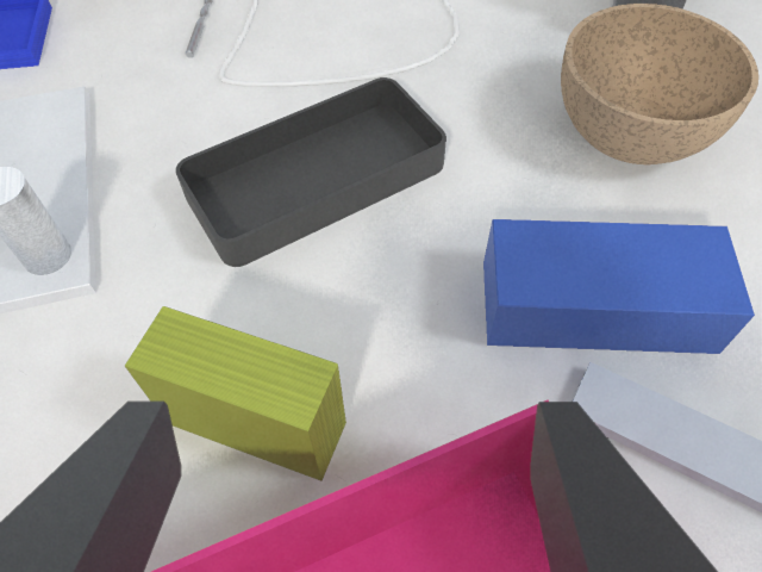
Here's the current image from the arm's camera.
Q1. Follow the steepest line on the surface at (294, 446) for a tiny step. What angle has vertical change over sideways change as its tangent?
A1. about 90 degrees

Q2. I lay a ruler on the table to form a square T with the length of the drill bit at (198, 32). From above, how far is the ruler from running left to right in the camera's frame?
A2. about 5 degrees

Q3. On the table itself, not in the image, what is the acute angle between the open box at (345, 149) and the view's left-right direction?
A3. about 32 degrees

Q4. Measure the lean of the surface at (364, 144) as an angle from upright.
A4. about 90 degrees

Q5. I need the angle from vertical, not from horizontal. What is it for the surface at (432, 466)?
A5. about 0 degrees

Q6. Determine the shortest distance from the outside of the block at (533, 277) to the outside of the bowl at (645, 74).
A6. about 5.2 centimetres

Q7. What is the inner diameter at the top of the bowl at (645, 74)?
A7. about 9.5 centimetres

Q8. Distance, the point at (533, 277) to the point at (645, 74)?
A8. about 19.3 centimetres

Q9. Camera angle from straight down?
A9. about 33 degrees

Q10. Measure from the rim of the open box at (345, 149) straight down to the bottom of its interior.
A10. about 1.9 centimetres

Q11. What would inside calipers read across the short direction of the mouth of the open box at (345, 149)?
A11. about 6.3 centimetres

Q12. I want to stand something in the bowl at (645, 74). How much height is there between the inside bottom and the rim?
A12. about 4.8 centimetres

